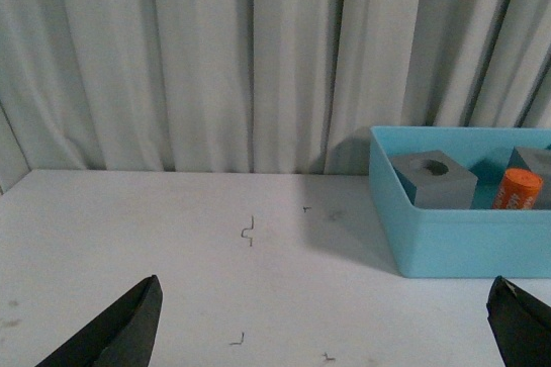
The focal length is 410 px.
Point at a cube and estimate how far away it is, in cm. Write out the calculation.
Pixel: (436, 182)
Edge pixels: (400, 179), (476, 179)
Size in the image = 476 − 400 = 76 px
Actual size ≈ 9.5 cm
Depth = focal length × actual size / size in the image = 410 × 9.5 / 76 = 51.2 cm
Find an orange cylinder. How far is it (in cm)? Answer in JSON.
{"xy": [519, 189], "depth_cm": 49.0}
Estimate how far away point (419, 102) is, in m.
0.630
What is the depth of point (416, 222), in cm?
43.3
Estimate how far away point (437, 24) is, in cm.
56.6
